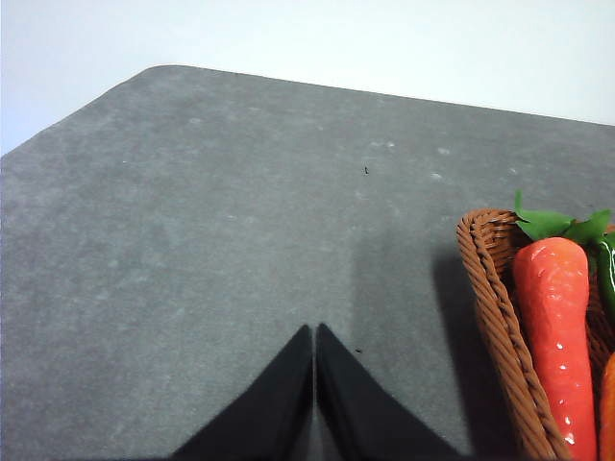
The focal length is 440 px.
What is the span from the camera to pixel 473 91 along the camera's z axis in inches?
27.76

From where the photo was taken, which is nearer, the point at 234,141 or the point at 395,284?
the point at 395,284

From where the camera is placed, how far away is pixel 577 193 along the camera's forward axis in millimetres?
492

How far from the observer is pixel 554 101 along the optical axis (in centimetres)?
70.6

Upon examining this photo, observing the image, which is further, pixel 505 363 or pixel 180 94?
pixel 180 94

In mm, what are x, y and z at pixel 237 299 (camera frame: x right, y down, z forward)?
(-56, 48, 300)

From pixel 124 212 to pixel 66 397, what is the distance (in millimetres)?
176

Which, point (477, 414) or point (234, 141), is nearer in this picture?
point (477, 414)

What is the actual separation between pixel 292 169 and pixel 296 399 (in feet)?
1.29

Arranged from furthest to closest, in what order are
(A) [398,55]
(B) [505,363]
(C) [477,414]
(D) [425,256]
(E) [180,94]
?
1. (A) [398,55]
2. (E) [180,94]
3. (D) [425,256]
4. (C) [477,414]
5. (B) [505,363]

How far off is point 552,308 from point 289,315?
15.7 centimetres

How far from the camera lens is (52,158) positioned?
0.43m

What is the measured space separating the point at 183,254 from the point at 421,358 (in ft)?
0.61

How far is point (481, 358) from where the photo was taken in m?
0.28

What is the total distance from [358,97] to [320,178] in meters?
0.30

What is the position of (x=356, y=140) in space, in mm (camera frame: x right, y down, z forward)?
(46, -113, 552)

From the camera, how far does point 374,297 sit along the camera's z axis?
31.7 centimetres

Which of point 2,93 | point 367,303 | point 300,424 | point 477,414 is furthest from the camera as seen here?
point 2,93

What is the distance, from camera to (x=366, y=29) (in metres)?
0.66

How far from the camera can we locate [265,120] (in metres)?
0.58

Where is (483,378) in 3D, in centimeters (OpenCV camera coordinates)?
(10.0, 9.1, 26.7)

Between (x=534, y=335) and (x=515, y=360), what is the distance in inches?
2.27

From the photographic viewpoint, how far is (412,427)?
2.97 inches
